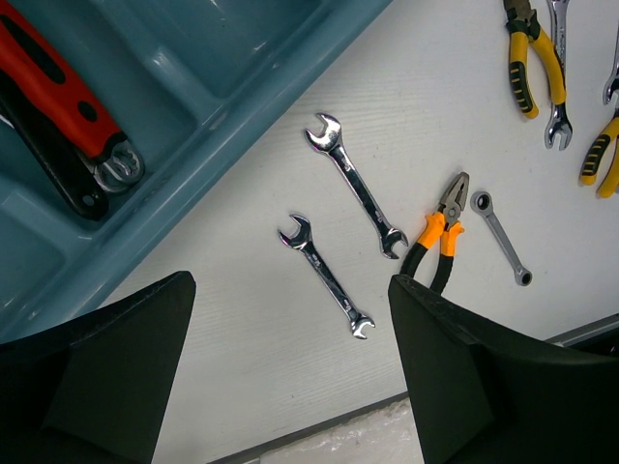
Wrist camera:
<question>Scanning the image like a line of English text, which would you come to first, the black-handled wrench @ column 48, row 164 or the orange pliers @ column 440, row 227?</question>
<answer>the black-handled wrench</answer>
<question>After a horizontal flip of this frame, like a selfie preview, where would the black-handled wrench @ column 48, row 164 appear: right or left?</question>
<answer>right</answer>
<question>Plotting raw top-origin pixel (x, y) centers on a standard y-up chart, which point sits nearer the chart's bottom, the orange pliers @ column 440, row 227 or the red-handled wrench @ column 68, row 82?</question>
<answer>the red-handled wrench</answer>
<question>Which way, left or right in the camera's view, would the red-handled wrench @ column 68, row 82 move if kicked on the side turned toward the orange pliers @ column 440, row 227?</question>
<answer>left</answer>
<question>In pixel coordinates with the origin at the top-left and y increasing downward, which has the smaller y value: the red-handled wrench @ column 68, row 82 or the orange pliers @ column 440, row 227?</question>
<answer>the red-handled wrench</answer>
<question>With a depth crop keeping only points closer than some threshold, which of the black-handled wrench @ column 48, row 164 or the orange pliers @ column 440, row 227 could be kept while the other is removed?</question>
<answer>the black-handled wrench</answer>
